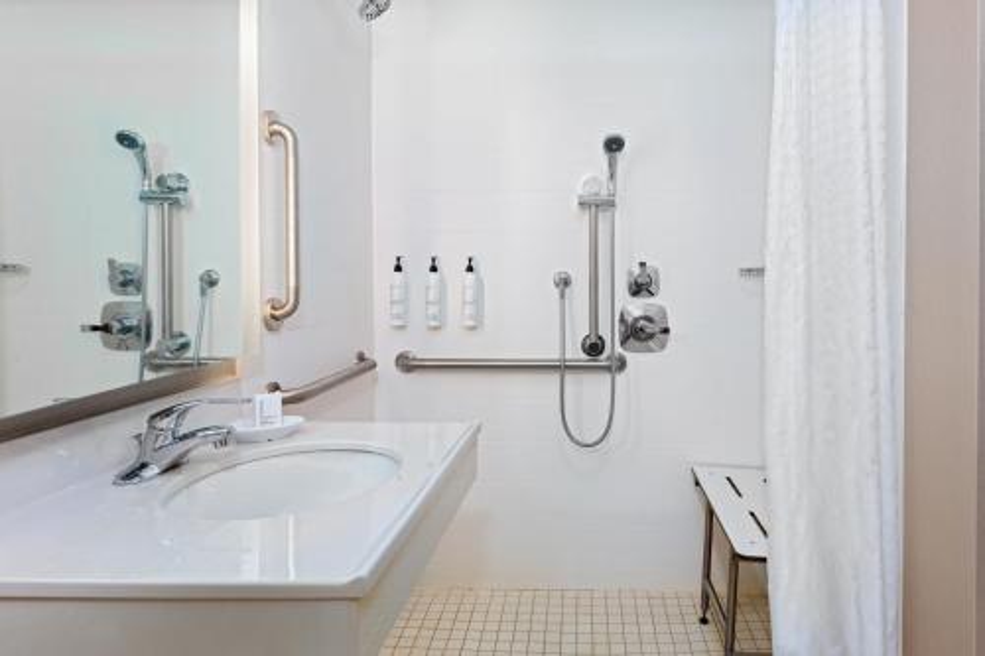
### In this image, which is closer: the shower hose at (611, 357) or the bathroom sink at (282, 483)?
The bathroom sink, it seems.

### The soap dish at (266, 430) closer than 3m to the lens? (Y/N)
Y

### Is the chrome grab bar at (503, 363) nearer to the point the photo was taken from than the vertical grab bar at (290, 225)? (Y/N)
N

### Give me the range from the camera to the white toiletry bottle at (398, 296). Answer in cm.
Roughly 212.6cm from the viewpoint.

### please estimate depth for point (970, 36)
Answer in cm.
97.9cm or so.

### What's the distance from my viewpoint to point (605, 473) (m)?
Looks like 2.129m.

